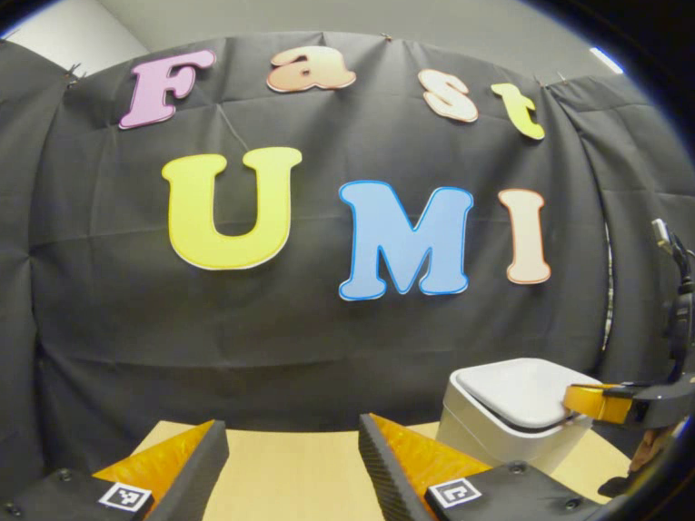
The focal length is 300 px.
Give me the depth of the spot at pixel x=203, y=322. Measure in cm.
Estimated at 75.5 cm.
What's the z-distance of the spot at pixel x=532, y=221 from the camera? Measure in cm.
It's roughly 93.2 cm from the lens.
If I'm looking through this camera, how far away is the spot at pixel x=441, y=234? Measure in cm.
I'd say 90.4 cm.
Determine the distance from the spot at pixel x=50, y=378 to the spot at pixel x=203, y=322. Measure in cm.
About 76.2 cm apart.
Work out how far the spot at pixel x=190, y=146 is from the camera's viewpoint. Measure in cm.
It's about 75.8 cm away.
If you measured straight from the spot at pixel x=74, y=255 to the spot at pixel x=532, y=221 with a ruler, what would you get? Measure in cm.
Close to 161.3 cm.
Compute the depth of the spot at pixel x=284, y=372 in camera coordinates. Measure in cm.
It's about 80.0 cm away.
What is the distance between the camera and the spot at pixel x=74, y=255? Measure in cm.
63.9 cm.
